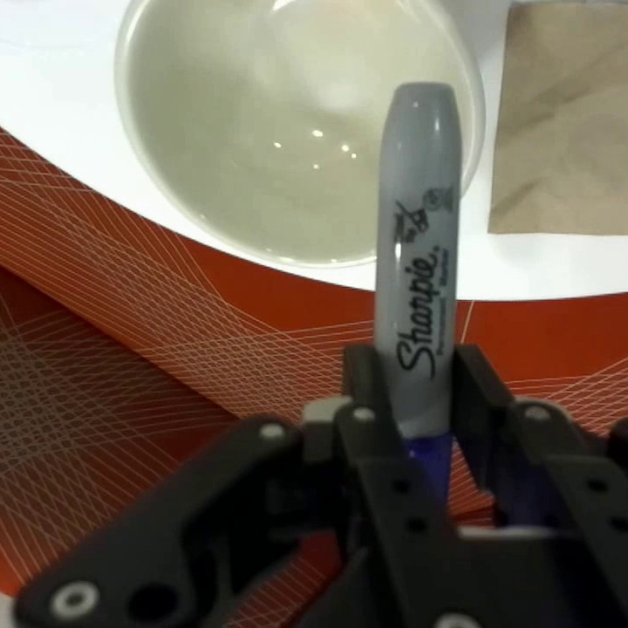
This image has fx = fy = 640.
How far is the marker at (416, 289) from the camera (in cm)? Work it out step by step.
Real size ≈ 1.9 cm
Endpoints: (376, 288), (454, 291)
Size in the image = √((454 - 376)² + (291 - 288)²) = 78 px
Depth = focal length · real size / size in the image = 640 · 1.9 / 78 = 15.6 cm
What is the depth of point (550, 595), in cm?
8.5
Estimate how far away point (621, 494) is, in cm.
9.6
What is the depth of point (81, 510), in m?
0.85
